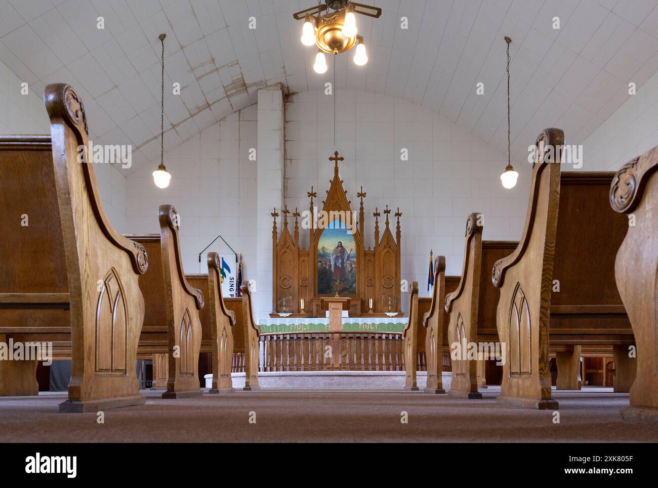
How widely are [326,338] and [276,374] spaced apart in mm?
949

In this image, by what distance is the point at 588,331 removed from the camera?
309cm

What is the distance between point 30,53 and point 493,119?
8534mm

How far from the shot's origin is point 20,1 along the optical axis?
7074 mm

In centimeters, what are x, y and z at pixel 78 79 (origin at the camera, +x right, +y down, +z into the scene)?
(-373, -245, 908)

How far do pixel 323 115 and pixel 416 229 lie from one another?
11.2 feet

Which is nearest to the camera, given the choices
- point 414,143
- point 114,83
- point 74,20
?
point 74,20

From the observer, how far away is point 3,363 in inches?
162

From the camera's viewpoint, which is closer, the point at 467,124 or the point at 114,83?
the point at 114,83

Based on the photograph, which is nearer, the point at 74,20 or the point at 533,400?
the point at 533,400

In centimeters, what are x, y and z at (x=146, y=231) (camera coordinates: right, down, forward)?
(-412, -29, 1378)

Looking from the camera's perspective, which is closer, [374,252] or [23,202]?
[23,202]

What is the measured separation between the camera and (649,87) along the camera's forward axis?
27.9 feet

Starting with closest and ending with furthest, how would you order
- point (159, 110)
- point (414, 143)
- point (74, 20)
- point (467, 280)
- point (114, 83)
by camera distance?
point (467, 280) < point (74, 20) < point (114, 83) < point (159, 110) < point (414, 143)

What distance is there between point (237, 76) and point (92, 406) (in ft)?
36.2

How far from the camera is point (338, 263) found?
13.0 meters

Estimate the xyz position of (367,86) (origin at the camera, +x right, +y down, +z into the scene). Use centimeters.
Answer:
(88, -360, 1390)

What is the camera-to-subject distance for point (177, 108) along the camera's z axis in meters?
12.1

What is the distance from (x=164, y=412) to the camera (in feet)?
6.84

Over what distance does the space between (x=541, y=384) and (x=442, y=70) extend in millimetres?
10389

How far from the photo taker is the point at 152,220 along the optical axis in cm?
1355

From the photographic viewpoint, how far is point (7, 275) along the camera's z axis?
2.46 metres

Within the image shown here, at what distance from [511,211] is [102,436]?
43.2 ft
